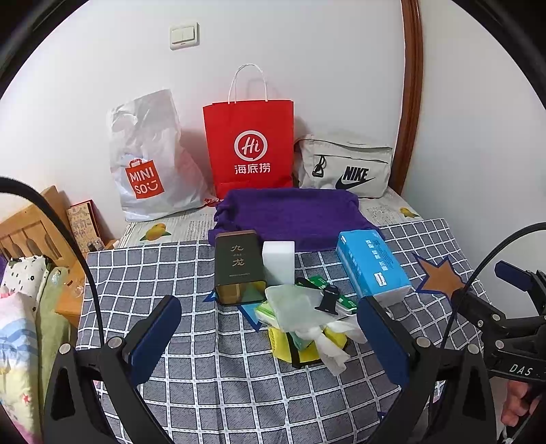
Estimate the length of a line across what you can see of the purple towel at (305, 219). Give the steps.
True span ≈ 36.2 cm
Endpoints: (214, 216), (370, 222)
Apparent span = √((370 - 214)² + (222 - 216)²) = 156 px
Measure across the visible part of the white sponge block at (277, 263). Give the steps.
True span ≈ 5.0 cm
Endpoints: (263, 263), (294, 263)
Apparent span = 294 - 263 = 31 px
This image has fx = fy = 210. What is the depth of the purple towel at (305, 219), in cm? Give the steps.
Depth = focal length × true span / apparent span = 210 × 36.2 / 156 = 48.7 cm
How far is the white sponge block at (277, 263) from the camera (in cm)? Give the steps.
Depth = focal length × true span / apparent span = 210 × 5.0 / 31 = 33.9 cm
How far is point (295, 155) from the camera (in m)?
0.597
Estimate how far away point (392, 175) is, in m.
0.773
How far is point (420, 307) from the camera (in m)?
0.302
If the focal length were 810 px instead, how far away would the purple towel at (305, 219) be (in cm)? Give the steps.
Depth = focal length × true span / apparent span = 810 × 36.2 / 156 = 188.0 cm
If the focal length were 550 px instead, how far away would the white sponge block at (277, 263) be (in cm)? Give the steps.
Depth = focal length × true span / apparent span = 550 × 5.0 / 31 = 88.7 cm
